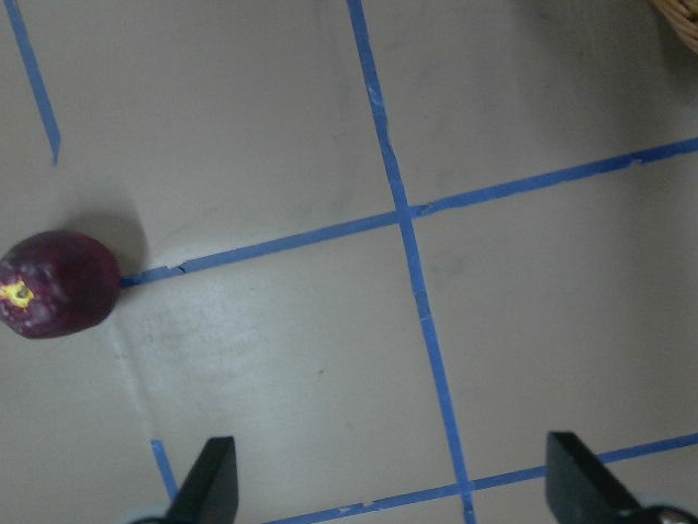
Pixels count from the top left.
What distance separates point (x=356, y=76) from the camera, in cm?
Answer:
around 36.9 centimetres
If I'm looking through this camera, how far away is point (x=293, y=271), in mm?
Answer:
around 400 millimetres
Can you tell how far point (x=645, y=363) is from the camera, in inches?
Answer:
around 16.1 inches
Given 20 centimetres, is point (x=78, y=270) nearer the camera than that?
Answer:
no
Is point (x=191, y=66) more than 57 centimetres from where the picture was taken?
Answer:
no
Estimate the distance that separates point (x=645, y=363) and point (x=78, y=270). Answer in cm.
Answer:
around 43.3 centimetres
